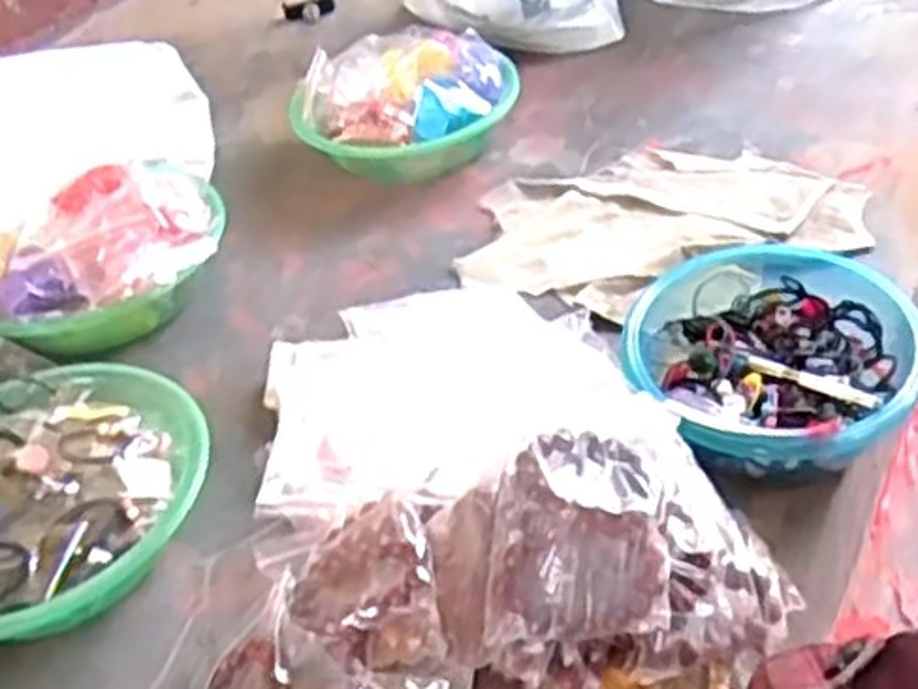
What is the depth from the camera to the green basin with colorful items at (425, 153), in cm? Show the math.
Opposite edges: (290, 127), (520, 93)
Physical size across the line of sight ≈ 25.1 cm
Apparent size = √((520 − 290)² + (127 − 93)²) = 232 px
Focal length ≈ 1120 px
Depth = focal length × physical size ÷ apparent size = 1120 × 25.1 ÷ 232 = 121.2 cm
